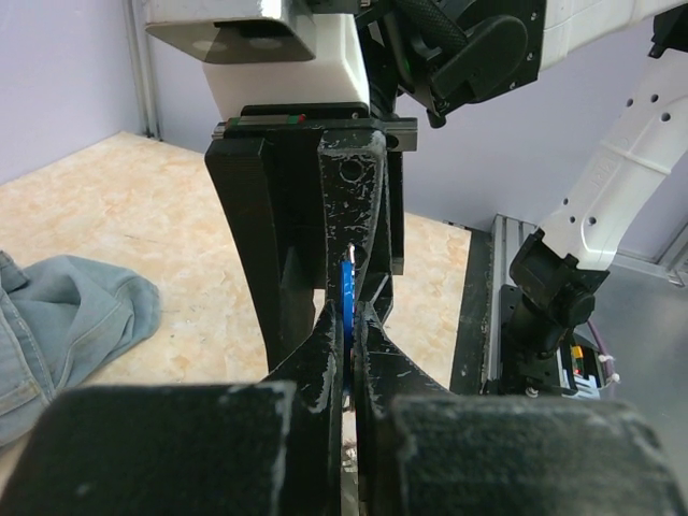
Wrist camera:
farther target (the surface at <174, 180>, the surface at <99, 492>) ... The surface at <174, 180>
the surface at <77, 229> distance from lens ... 579 mm
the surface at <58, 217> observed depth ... 592 mm
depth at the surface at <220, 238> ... 612 mm
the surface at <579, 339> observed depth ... 549 mm
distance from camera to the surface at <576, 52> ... 607 mm
